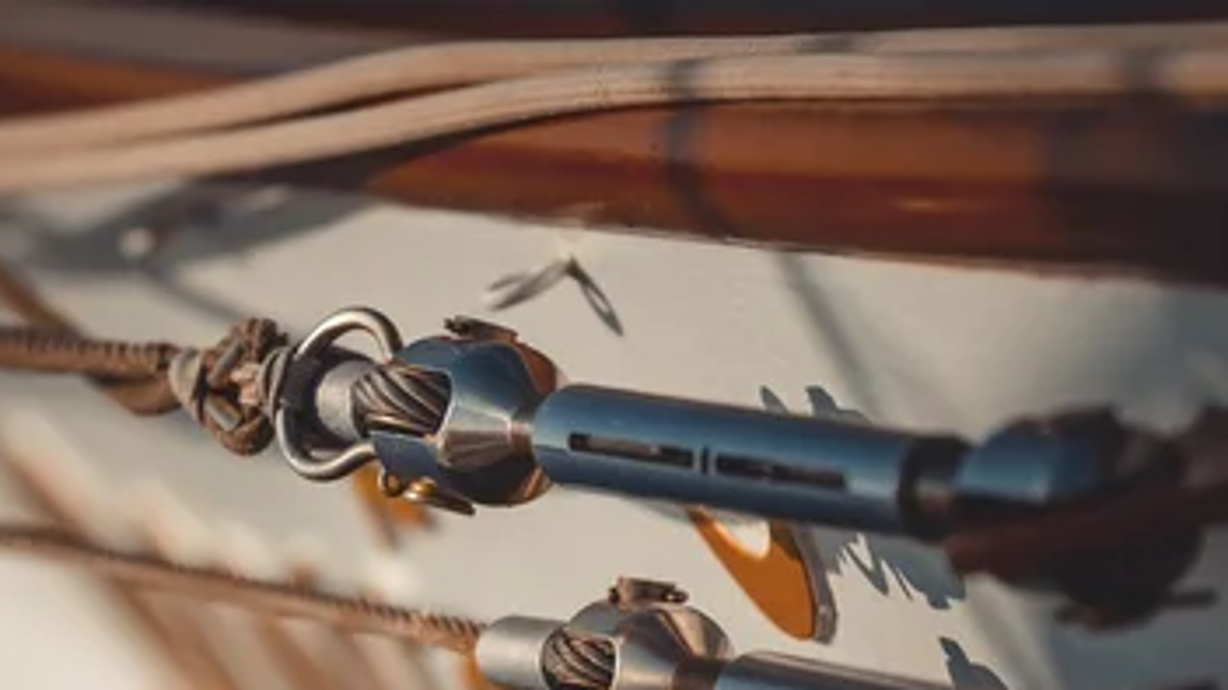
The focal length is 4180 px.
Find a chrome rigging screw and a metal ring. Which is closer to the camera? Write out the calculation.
Chrome rigging screw: pixel (806, 467), depth: about 131.9 cm
Metal ring: pixel (313, 352), depth: about 149.5 cm
Depths: 131.9 < 149.5
Answer: chrome rigging screw
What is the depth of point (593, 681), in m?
1.43
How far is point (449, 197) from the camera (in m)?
1.60
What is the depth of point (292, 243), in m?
1.74
